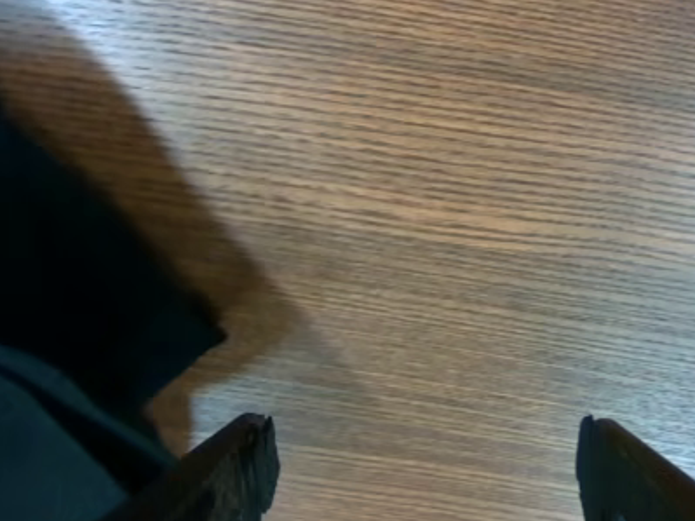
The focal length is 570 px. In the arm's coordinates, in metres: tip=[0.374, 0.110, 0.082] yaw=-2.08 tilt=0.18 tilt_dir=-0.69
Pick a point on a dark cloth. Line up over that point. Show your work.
Dark cloth: at (16, 263)
Going straight down, the gripper lands at: (418, 269)
Error right in the image ~ -0.124 m
Error up in the image ~ 0.004 m
Image right, in the arm's axes = (cos(yaw), sin(yaw)) = (cos(-2.08), sin(-2.08)) = (-0.487, -0.873)
Image up, in the arm's axes = (-sin(yaw), cos(yaw)) = (0.873, -0.487)
Move = error right * image right + error up * image up = -0.124 * (-0.487, -0.873) + 0.004 * (0.873, -0.487) = (0.064, 0.106) m
Target = tip + move = (0.374, 0.110) + (0.064, 0.106) = (0.438, 0.216) m
Length of the move = sqrt(0.064**2 + 0.106**2) = 0.124 m
Lined up before moving (within 0.02 m)? 0.124 >= 0.02, so no
